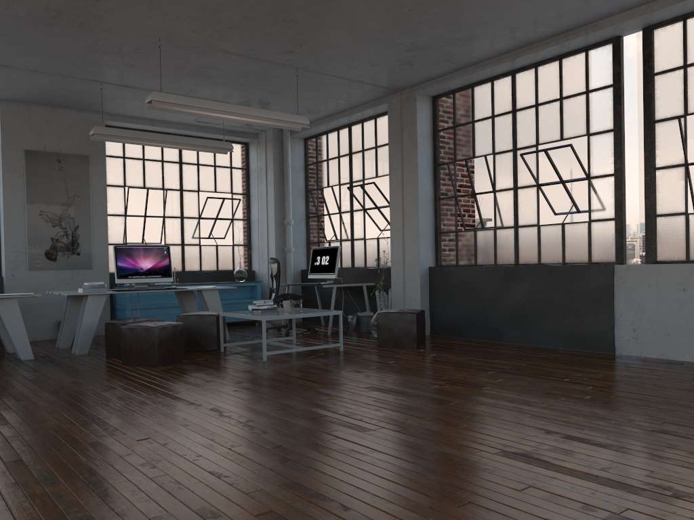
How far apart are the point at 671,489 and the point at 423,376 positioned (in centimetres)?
264

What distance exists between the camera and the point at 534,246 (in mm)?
6850

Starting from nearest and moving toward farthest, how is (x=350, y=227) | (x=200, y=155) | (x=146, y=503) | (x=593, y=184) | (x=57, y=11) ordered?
(x=146, y=503) < (x=57, y=11) < (x=593, y=184) < (x=350, y=227) < (x=200, y=155)

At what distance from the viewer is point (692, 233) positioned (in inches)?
217

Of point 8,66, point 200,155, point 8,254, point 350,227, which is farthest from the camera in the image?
point 200,155

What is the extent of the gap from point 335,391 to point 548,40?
172 inches

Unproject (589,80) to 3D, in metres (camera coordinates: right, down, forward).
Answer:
(2.53, -2.05, 6.27)

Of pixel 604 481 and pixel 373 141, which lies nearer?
pixel 604 481

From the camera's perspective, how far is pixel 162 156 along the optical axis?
9.70 m

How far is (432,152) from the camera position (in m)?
7.99

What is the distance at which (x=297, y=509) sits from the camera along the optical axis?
2292mm

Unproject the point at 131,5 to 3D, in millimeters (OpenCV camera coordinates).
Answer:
(-1890, -2382, 5277)

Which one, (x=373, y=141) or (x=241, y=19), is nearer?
(x=241, y=19)

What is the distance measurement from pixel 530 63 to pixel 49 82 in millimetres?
5746

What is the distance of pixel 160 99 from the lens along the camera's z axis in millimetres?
5926

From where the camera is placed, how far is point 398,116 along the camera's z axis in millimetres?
8095

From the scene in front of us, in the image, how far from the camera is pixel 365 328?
8.36 meters

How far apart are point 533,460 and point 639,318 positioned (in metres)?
3.57

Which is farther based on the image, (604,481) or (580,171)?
(580,171)

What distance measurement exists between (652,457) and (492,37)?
474 cm

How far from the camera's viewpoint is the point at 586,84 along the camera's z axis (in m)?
6.28

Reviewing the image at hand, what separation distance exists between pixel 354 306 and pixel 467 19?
4668 millimetres

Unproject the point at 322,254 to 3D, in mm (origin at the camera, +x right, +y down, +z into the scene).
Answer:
(-359, -336, 8964)
